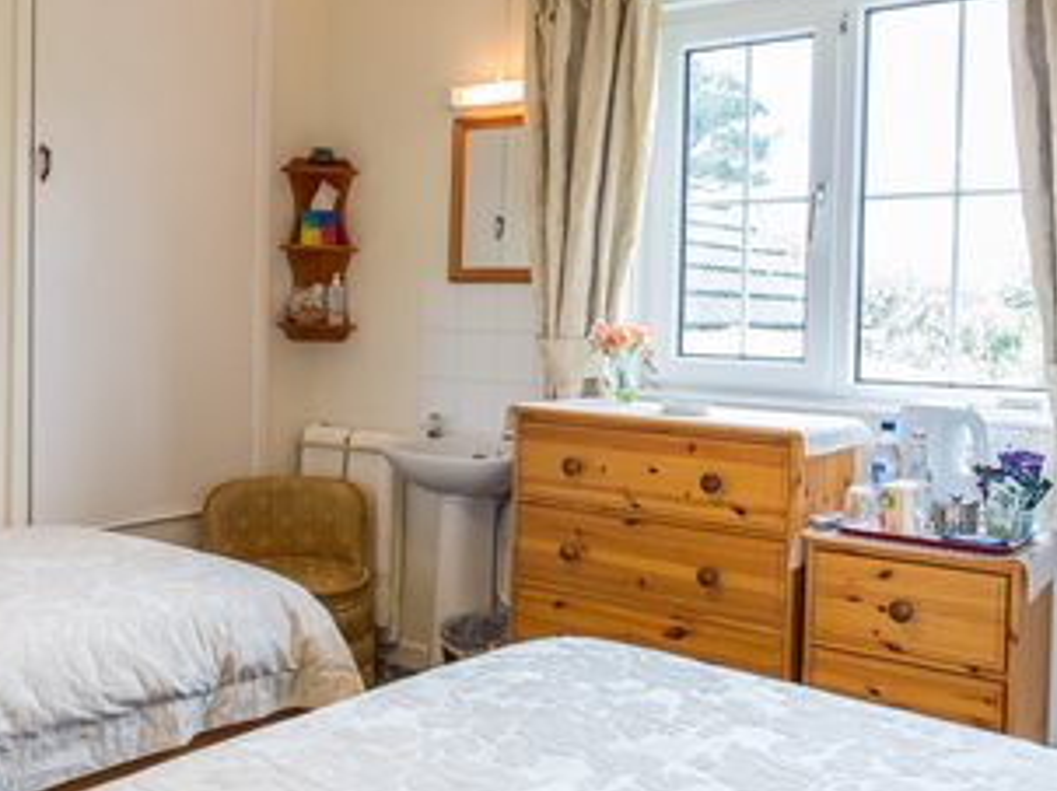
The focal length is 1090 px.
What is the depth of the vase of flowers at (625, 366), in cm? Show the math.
Endpoints: (622, 322), (622, 401)
Physical size ≈ 23.3 cm
Size in pixels = 401 − 322 = 79 px
Depth = focal length × physical size ÷ size in pixels = 1090 × 23.3 ÷ 79 = 321.5 cm
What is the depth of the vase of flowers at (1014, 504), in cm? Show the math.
Endpoints: (1014, 449), (1014, 547)
Physical size ≈ 21.8 cm
Size in pixels = 547 − 449 = 98 px
Depth = focal length × physical size ÷ size in pixels = 1090 × 21.8 ÷ 98 = 242.5 cm
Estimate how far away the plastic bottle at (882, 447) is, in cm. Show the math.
Endpoints: (888, 417), (881, 485)
Physical size ≈ 18.0 cm
Size in pixels = √((888 − 881)² + (485 − 417)²) = 68 px
Depth = focal length × physical size ÷ size in pixels = 1090 × 18.0 ÷ 68 = 288.5 cm
